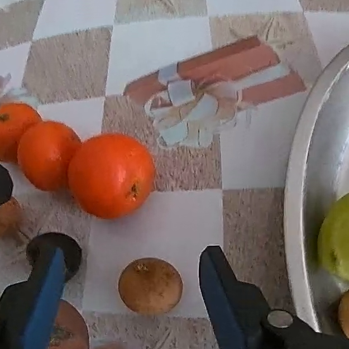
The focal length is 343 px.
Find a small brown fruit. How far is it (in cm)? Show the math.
Location: (149, 283)
Edge pixels: (117, 286), (183, 286)
Apparent size = 183 - 117 = 66 px
Real size ≈ 2.7 cm
Depth = focal length * real size / apparent size = 343 * 2.7 / 66 = 14.0 cm
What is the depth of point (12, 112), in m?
0.185
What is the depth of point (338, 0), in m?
0.190
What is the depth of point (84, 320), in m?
0.153
